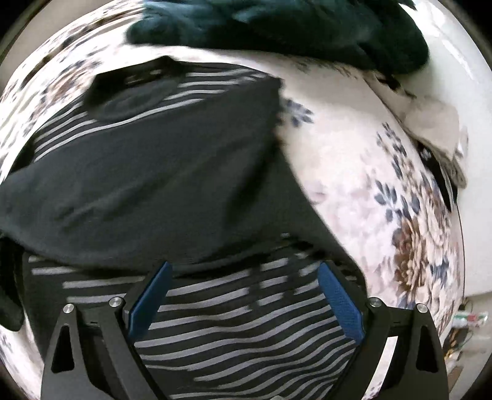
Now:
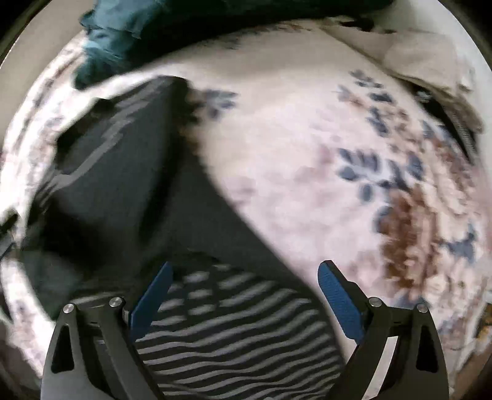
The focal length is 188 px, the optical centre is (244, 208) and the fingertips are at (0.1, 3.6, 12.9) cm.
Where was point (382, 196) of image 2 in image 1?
[397, 220]
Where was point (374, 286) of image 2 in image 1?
[389, 285]
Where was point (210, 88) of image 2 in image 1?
[291, 99]
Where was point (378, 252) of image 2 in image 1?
[393, 260]
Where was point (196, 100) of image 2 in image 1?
[281, 104]
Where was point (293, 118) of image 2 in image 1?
[350, 146]
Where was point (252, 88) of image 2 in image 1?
[322, 112]
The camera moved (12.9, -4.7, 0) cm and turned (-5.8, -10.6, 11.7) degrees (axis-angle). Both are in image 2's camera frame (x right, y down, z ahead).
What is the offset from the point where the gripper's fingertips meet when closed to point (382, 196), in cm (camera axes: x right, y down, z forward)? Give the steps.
Same point in image 1: (397, 220)
Lens distortion: too large to triangulate
Depth ≈ 19.6 cm
Right of the camera ≈ 18.0 cm
Down from the camera ≈ -1.5 cm
From the fingertips = (right, down, depth) - fingertips = (18.0, -1.5, 19.6) - (0.1, 3.6, 12.9) = (17.9, -5.1, 6.7) cm
Between the fingers? no
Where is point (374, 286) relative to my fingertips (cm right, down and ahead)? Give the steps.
Same point in image 1: (389, 285)
Lens distortion: too large to triangulate
Depth ≈ 18.2 cm
Right of the camera ≈ 16.7 cm
Down from the camera ≈ 10.0 cm
From the fingertips = (right, down, depth) - fingertips = (16.7, 10.0, 18.2) - (0.1, 3.6, 12.9) = (16.6, 6.4, 5.3) cm
Between the fingers? no
